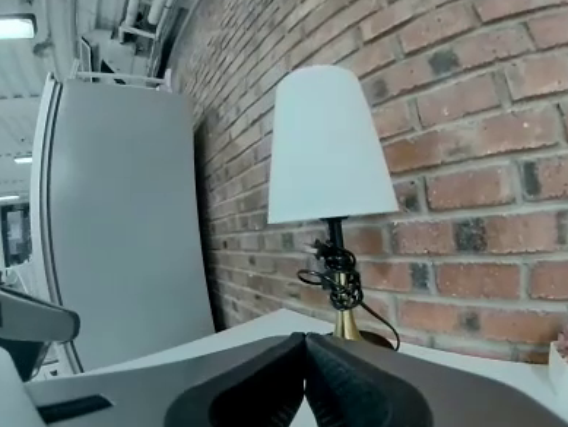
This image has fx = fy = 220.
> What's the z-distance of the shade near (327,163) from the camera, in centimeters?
Around 21 cm
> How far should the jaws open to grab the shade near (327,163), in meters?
Around 0.12 m
